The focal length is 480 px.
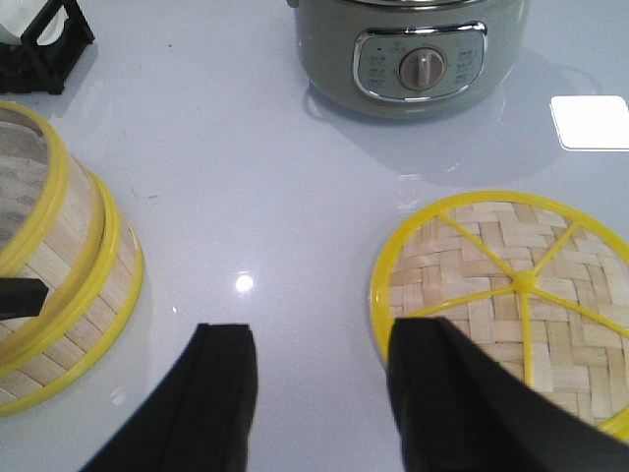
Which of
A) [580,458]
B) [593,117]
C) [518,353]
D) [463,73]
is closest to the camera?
[580,458]

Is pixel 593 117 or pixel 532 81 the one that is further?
pixel 532 81

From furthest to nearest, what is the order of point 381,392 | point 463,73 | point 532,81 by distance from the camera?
1. point 532,81
2. point 463,73
3. point 381,392

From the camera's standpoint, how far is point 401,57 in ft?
1.441

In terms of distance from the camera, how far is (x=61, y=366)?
0.365 m

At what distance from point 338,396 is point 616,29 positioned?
570 mm

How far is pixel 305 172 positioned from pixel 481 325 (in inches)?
9.24

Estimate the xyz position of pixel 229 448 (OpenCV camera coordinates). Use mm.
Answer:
(-13, 35, 75)

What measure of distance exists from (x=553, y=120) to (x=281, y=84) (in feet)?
1.009

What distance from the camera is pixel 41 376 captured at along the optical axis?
358 mm

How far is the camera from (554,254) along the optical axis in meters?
0.381

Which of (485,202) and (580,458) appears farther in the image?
(485,202)

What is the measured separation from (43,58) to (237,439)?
623 mm

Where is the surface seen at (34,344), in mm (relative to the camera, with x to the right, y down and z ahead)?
(-191, 83, 338)

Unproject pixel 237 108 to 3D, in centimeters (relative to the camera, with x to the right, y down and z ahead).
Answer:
(-8.7, -13.6, 56.8)

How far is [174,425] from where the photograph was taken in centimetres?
7.6

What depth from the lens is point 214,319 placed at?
16.05 inches

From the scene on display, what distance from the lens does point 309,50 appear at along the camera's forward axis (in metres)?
0.508

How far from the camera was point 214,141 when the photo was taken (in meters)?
0.538

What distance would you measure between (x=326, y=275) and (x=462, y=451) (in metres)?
0.354

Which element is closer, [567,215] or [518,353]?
[518,353]

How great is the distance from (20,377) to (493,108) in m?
0.507

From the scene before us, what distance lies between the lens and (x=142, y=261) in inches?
17.40
